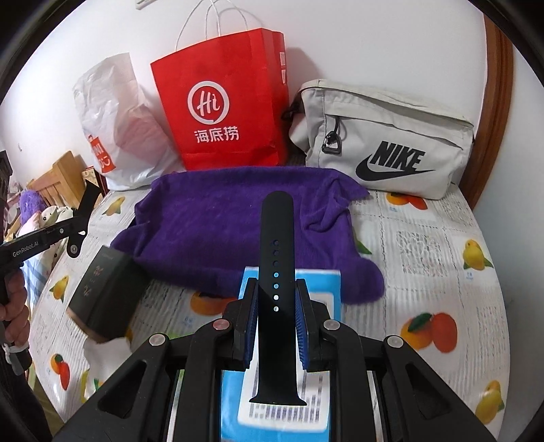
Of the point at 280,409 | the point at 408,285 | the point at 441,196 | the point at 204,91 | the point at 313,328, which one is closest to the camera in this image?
the point at 313,328

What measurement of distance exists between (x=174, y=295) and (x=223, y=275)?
0.088 meters

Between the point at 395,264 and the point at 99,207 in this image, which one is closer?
the point at 395,264

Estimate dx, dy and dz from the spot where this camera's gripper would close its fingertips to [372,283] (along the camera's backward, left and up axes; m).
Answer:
(-0.086, -0.107, -0.023)

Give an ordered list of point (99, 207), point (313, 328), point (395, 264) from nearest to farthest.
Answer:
point (313, 328) → point (395, 264) → point (99, 207)

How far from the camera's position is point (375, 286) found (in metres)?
0.215

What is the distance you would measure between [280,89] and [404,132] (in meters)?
0.223

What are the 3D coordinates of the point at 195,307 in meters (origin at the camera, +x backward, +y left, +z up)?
(-0.228, 0.098, -0.092)

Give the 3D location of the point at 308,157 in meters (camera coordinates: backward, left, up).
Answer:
(-0.375, -0.060, 0.138)

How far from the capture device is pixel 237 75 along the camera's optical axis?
0.848ft

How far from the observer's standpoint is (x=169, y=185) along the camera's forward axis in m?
0.372

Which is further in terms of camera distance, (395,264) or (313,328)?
(395,264)

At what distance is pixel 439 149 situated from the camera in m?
0.252

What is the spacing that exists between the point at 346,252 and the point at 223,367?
0.625ft

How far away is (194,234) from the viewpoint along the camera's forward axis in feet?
0.994

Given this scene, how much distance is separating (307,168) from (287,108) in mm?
143

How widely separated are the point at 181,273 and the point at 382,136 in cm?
34.1

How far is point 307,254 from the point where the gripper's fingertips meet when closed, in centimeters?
13.4

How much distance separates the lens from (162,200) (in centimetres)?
35.4

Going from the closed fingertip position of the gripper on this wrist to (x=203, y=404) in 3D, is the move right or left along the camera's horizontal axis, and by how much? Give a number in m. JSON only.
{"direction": "left", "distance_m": 0.020}

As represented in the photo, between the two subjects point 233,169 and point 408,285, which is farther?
point 233,169

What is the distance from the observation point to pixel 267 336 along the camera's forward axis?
3.87 inches

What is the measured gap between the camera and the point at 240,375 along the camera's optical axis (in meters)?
0.127

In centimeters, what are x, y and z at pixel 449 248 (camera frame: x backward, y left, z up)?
(-24.4, -27.1, -2.7)

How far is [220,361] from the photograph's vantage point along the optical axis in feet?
0.202

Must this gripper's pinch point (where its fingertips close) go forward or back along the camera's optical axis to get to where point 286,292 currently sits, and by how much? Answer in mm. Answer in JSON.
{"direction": "back", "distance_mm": 22}

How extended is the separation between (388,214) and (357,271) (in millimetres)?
151
